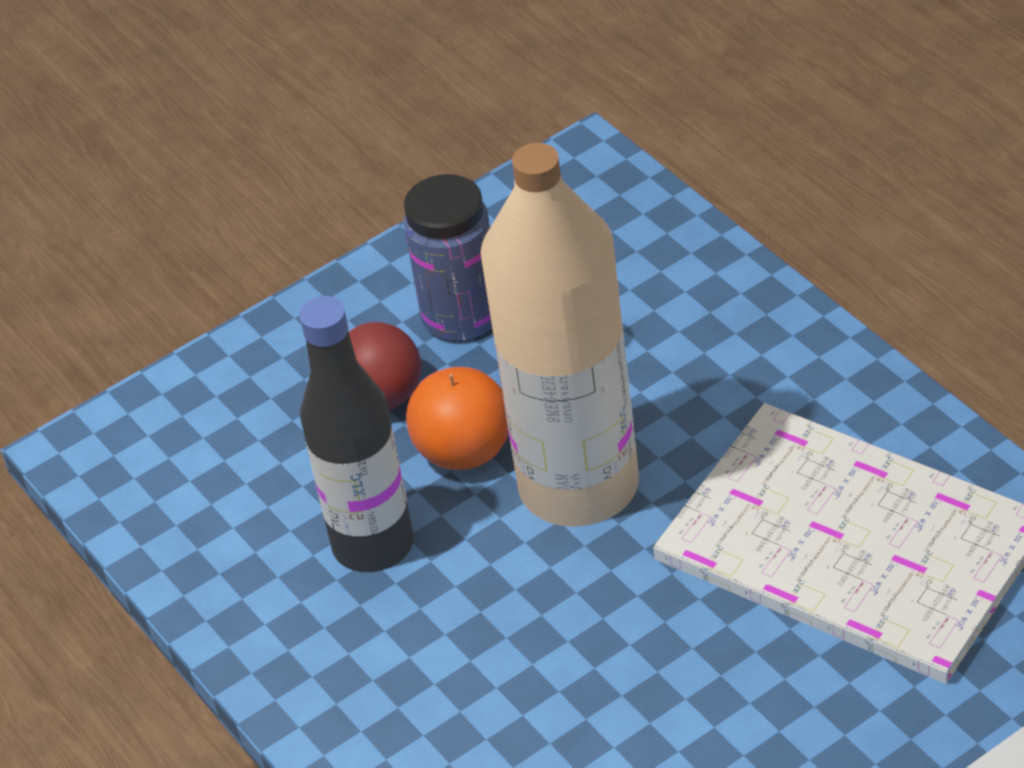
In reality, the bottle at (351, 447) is 0.06 m wide.
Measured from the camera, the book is 1.87 m away.
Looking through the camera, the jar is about 2.00 m away.
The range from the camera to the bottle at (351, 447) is 1.82 m.
